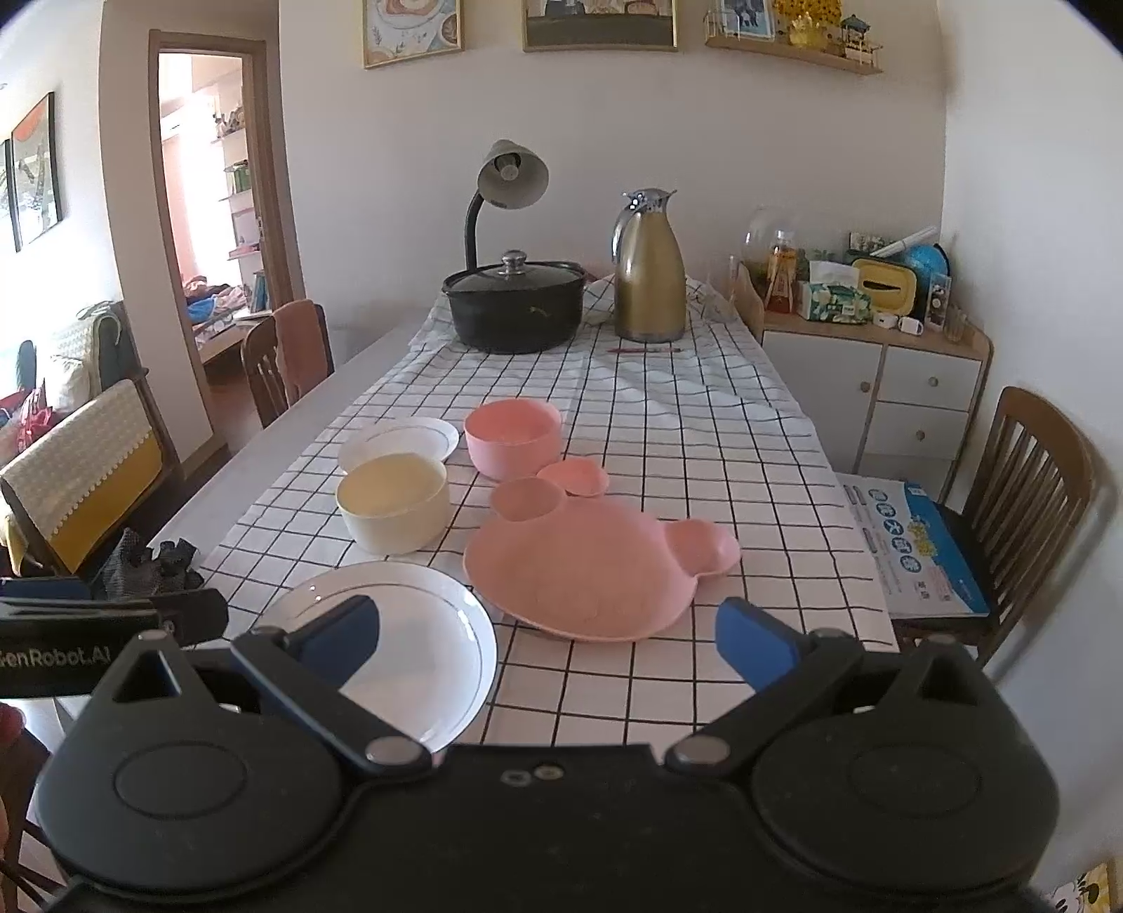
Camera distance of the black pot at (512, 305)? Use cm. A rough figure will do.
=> 86
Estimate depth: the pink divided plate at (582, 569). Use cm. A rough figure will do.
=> 46
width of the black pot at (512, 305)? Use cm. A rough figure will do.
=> 24
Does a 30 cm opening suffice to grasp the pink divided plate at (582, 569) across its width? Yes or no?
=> Yes
